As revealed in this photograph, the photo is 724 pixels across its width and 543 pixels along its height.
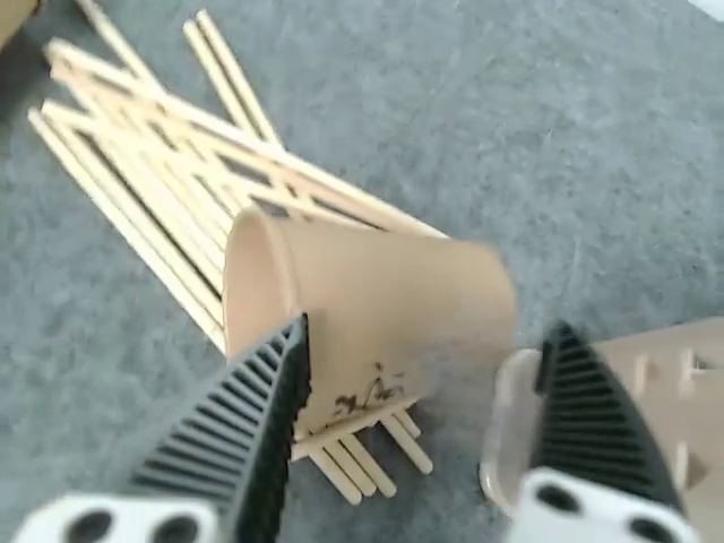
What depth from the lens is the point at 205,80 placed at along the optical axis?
9.10 inches

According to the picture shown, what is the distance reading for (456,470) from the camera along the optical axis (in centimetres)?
20.3

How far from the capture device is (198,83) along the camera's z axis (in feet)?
0.755

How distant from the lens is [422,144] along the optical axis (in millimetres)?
245

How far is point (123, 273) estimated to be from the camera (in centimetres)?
19.2

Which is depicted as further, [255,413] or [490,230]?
[490,230]

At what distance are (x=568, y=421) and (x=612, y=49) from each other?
0.864ft

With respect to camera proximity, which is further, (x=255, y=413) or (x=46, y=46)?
(x=46, y=46)

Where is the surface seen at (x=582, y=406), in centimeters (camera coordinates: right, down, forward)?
(4.3, 2.6, 9.7)

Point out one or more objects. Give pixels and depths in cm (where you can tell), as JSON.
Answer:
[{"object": "wooden chopsticks", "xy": [148, 192], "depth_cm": 20.3}, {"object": "paper cup", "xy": [362, 307]}]

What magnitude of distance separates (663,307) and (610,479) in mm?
210

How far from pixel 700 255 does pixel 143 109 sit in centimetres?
28.3

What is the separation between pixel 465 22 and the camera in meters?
0.267

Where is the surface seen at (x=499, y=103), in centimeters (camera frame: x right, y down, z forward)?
(7.4, -8.3, 26.1)

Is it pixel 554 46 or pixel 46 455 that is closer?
pixel 46 455

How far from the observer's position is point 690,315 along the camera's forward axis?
0.854ft

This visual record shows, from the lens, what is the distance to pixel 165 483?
82mm

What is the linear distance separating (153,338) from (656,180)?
0.259 meters
